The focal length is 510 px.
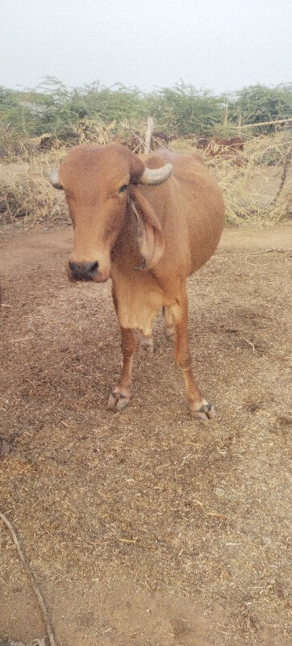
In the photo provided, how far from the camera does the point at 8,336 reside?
15.5 ft

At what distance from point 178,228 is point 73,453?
1.55 metres

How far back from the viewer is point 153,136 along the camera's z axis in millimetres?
10297

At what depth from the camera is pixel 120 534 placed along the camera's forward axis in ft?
8.33

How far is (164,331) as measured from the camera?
4.80 m

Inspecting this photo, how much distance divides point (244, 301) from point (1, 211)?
19.6 feet

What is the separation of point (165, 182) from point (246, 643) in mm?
2498

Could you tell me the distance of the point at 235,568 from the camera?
2336mm

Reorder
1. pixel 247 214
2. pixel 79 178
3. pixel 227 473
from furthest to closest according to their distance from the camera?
pixel 247 214 → pixel 227 473 → pixel 79 178

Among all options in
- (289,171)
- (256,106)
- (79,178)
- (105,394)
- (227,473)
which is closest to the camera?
(79,178)

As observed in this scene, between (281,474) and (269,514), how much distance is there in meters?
0.34

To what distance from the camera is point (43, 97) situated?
13289 millimetres

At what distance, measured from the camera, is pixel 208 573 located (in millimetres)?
2316

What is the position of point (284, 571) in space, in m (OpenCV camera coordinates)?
(0.63, 1.13, 2.31)

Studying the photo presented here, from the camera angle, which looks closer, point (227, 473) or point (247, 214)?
point (227, 473)

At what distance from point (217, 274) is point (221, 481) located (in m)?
3.88

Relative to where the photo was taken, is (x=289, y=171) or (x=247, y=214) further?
(x=289, y=171)

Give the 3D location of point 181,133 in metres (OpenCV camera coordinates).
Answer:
(1.00, -5.38, 14.49)

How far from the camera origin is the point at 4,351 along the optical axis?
4430mm

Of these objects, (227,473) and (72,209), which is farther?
(227,473)

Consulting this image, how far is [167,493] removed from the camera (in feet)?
9.13

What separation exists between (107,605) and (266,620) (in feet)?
2.19

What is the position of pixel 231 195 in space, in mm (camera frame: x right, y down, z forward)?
(1573, -2348, 9414)
